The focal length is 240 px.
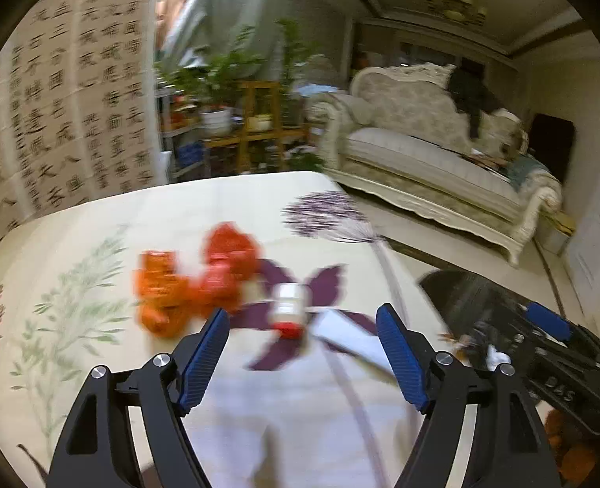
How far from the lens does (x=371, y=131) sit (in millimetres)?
1433

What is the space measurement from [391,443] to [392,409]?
0.026 meters

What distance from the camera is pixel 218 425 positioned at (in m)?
0.116

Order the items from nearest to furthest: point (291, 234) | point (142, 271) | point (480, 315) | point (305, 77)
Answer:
point (142, 271) → point (291, 234) → point (480, 315) → point (305, 77)

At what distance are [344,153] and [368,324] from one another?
1481mm

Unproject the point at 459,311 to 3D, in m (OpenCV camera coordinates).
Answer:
(0.278, 0.117, 0.343)

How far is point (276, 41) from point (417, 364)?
1844 millimetres

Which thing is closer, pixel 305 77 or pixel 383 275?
pixel 383 275

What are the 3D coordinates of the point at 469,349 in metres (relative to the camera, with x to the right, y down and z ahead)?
(0.284, 0.174, 0.302)

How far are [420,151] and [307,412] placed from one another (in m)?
1.523

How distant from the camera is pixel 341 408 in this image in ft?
0.432

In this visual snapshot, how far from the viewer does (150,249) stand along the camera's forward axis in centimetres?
23.8

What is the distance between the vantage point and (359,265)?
239 mm

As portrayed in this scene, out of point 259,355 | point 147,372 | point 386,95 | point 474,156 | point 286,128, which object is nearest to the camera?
point 147,372

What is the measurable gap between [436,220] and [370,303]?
161.3cm

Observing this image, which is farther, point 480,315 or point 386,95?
point 386,95

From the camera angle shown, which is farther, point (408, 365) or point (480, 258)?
point (480, 258)

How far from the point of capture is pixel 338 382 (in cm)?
14.7

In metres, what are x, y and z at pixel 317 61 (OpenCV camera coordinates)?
(0.254, -2.698, 2.812)

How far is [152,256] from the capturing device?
0.166 metres

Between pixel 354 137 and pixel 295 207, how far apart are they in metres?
1.309

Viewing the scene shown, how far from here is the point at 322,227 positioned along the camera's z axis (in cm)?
28.5

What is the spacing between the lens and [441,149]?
137.2cm
